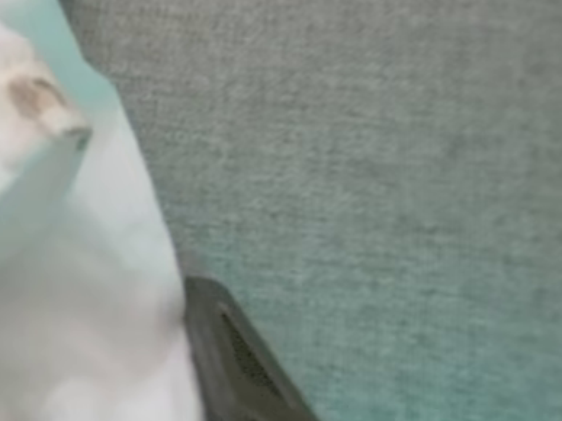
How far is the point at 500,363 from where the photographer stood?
0.102m

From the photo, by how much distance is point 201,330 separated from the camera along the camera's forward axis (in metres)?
0.091

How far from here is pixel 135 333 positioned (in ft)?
0.300

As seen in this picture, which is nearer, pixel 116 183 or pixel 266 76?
pixel 116 183

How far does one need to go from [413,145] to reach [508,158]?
1.2cm

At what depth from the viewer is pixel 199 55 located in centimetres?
11.7

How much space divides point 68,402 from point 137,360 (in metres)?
0.010

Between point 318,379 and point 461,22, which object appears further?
point 461,22

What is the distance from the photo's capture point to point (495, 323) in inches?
4.08

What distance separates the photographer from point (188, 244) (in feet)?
0.337

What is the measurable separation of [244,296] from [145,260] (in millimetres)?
15

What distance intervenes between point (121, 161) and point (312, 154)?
28mm

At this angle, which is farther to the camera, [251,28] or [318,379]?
[251,28]

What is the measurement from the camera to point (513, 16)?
0.417 feet

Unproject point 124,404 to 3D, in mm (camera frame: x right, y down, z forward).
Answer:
(-19, 24, 88)

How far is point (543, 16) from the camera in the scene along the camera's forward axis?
0.128 meters

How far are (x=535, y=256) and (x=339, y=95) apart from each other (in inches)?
1.34

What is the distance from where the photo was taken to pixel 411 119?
0.381 feet

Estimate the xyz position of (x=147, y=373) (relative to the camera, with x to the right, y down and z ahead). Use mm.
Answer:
(-16, 21, 90)

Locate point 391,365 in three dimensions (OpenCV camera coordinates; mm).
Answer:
(13, 20, 99)

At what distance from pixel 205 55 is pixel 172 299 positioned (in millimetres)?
43
